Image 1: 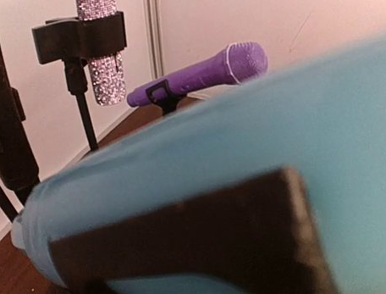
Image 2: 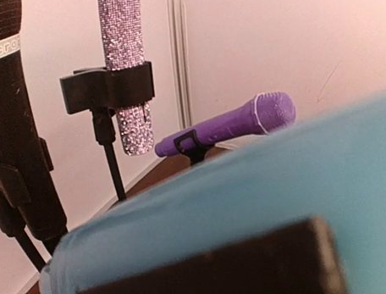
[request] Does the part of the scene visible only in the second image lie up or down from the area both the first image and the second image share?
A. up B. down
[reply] A
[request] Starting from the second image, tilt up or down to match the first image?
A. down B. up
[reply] A
